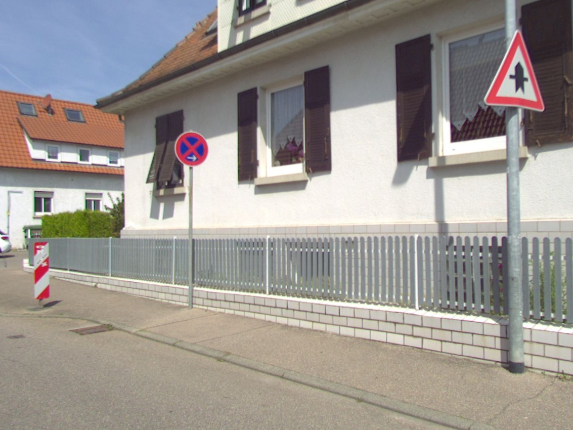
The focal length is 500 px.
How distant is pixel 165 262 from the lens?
386 inches

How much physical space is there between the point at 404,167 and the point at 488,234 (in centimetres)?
155

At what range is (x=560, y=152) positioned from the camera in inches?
224

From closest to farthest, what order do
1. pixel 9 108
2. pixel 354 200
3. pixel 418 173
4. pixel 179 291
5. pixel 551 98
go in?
pixel 551 98
pixel 418 173
pixel 354 200
pixel 179 291
pixel 9 108

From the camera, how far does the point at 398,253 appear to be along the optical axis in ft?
19.8

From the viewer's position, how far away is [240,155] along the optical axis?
9691mm

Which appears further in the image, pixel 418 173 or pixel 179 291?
pixel 179 291

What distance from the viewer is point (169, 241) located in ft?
37.1

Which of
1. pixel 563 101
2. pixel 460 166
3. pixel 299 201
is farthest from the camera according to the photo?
pixel 299 201

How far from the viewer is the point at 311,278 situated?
712 cm

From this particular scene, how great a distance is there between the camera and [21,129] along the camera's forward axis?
31.1 metres

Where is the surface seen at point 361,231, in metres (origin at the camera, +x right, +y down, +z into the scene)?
(1.14, 0.25, 7.60)

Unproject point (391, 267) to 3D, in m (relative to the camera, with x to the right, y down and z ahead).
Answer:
(1.29, 0.62, 6.15)

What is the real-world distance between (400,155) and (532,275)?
244 cm

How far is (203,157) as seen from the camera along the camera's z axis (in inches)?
350

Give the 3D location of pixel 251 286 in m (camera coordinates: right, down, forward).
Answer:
(-0.60, 1.20, 8.79)

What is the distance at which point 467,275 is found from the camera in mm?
6310

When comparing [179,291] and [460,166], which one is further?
[179,291]

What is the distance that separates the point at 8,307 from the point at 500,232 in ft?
28.3

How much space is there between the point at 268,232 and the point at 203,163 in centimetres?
164

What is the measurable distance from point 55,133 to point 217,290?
1058 inches

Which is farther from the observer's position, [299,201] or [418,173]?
[299,201]

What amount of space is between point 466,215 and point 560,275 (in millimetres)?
1525
